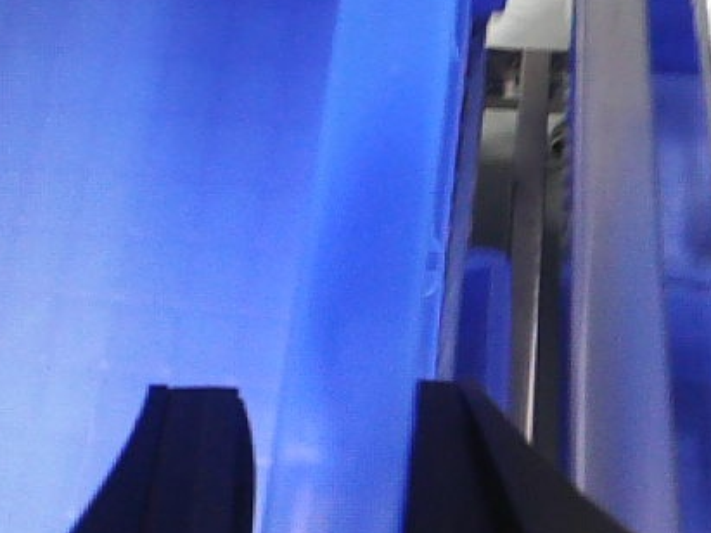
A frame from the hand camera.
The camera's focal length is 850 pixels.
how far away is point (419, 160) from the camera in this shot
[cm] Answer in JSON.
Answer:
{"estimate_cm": 13.5}
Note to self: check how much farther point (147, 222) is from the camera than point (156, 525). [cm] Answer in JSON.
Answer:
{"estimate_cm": 18.8}
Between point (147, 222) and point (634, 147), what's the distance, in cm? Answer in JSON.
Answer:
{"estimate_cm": 23.8}
